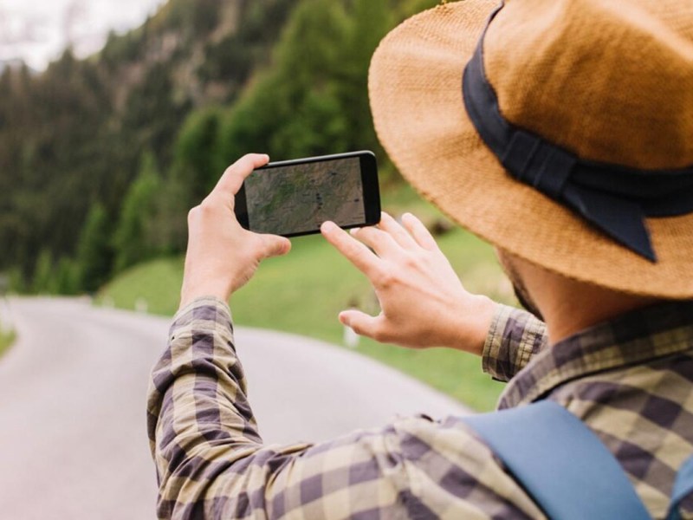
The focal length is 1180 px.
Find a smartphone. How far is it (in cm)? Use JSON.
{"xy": [311, 195], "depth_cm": 113.3}
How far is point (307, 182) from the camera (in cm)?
113.6
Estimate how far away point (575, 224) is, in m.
0.870
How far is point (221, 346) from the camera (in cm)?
96.6
